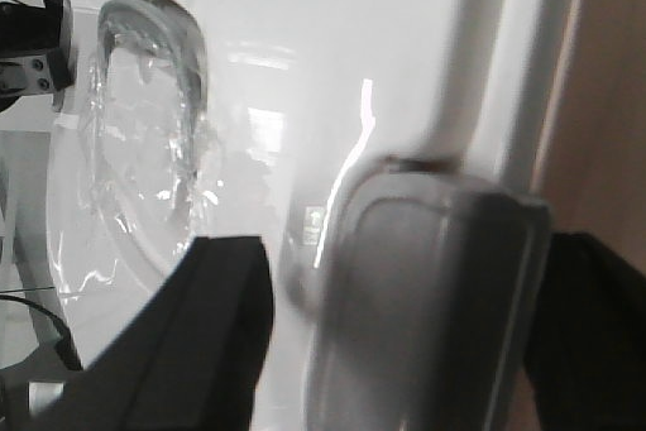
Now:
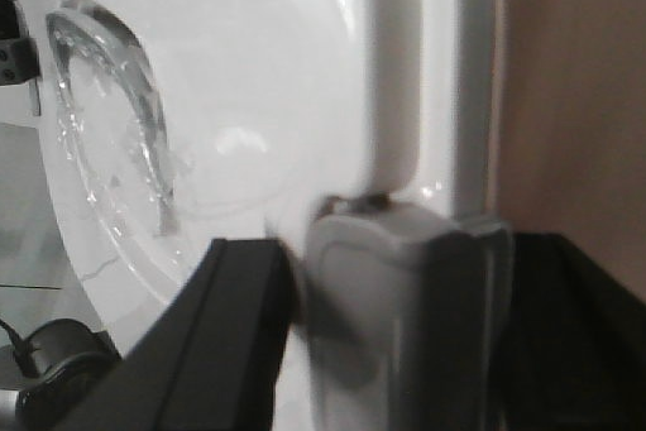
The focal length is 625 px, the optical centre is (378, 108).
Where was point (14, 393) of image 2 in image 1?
[59, 385]
